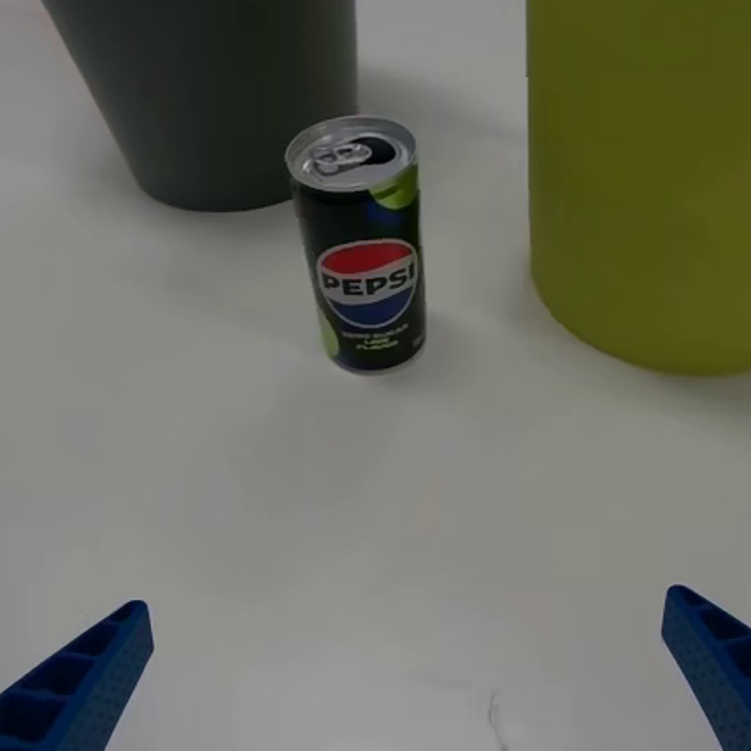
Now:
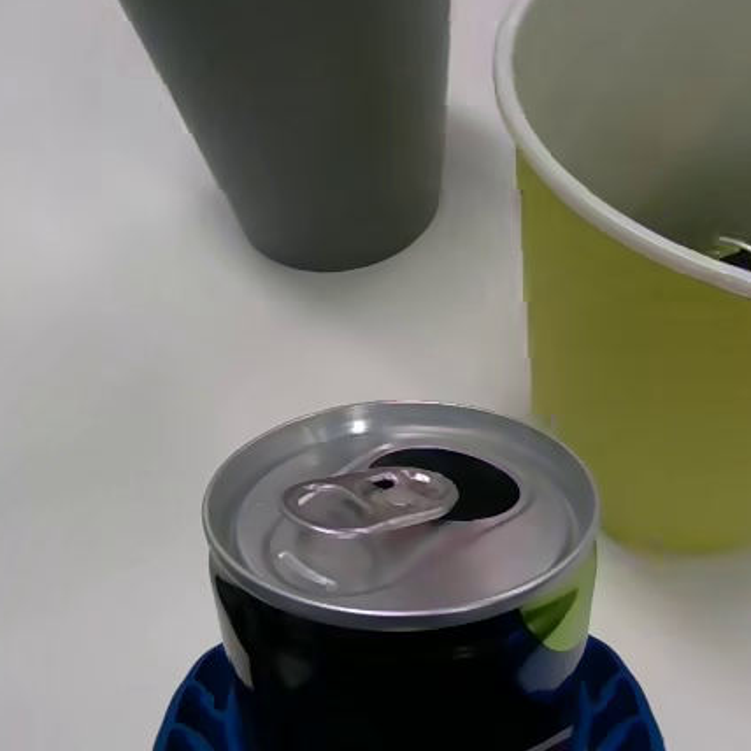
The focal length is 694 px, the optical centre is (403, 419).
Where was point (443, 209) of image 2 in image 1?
hidden
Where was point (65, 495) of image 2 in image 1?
out of view
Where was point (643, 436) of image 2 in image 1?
[732, 146]
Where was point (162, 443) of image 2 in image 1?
[101, 400]
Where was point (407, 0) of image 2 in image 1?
out of view
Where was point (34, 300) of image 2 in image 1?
out of view
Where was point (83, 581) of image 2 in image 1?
[33, 571]
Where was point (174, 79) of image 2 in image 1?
out of view
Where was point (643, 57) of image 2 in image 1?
out of view
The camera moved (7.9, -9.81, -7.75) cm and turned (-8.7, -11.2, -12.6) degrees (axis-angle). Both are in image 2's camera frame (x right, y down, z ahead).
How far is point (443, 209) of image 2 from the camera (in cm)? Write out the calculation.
Same point in image 1: hidden, so can't triangulate
Depth by eye ≈ 50.7 cm
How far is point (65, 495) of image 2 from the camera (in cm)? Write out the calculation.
Same point in image 1: out of view, so can't triangulate
Depth by eye ≈ 40.1 cm
